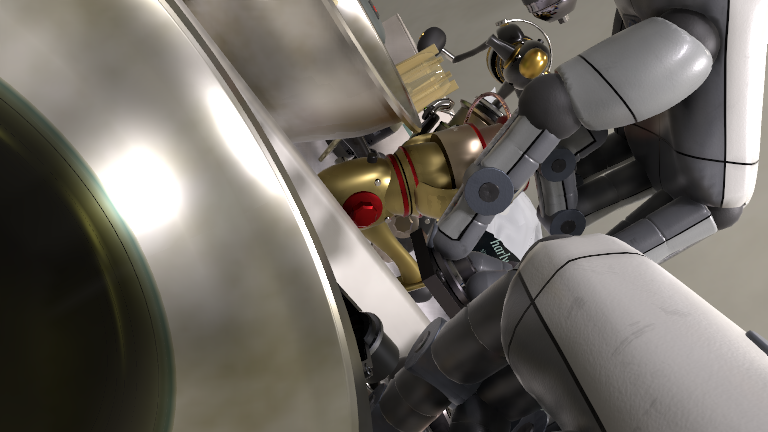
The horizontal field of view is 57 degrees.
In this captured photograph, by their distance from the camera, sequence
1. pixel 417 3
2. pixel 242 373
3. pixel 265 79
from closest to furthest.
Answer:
pixel 242 373
pixel 265 79
pixel 417 3

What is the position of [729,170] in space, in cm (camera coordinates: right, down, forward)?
(11.3, -1.5, 23.3)

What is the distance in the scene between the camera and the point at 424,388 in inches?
6.84

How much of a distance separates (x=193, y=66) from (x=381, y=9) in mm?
1376

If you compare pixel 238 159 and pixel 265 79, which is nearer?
pixel 238 159

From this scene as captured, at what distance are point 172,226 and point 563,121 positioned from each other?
0.130m

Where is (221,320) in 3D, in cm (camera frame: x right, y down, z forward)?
(-3.6, 2.3, 15.8)

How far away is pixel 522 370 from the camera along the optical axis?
4.82 inches

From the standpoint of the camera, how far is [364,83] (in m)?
0.309

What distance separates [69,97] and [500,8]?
45.40 inches

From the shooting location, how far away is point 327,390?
14.2 centimetres

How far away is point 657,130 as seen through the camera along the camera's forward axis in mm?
262

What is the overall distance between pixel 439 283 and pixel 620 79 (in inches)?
3.40

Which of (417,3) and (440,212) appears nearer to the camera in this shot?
(440,212)

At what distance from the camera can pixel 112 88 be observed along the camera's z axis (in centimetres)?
16.0

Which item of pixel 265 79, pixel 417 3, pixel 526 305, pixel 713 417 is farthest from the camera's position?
pixel 417 3

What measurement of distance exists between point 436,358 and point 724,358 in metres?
0.082

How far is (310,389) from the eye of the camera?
0.470ft

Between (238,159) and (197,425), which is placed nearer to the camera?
(197,425)

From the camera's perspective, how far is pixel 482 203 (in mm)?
242

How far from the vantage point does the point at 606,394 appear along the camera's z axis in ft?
0.320

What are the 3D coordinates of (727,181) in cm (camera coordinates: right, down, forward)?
(11.3, -1.1, 23.4)

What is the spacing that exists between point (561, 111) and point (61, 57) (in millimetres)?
148
